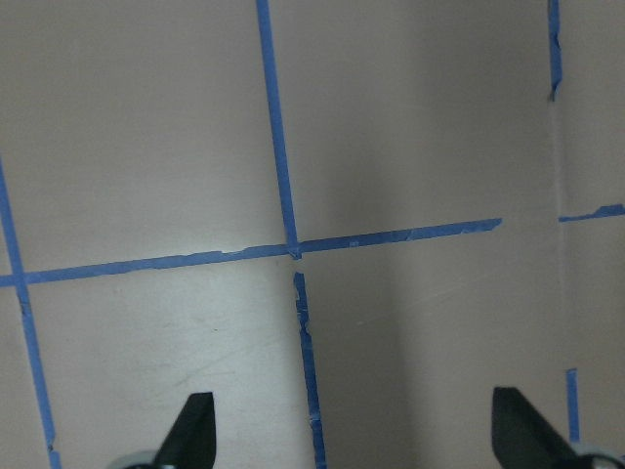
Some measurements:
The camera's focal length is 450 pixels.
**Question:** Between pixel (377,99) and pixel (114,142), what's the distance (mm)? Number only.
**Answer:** 233

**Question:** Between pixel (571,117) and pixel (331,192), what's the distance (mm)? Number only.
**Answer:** 221

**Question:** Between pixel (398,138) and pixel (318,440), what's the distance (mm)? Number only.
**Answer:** 290

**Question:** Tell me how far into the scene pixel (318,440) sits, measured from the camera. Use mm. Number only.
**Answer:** 428

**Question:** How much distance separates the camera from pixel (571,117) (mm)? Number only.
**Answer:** 396

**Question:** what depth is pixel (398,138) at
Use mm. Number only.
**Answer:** 397

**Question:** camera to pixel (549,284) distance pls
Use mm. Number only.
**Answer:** 413

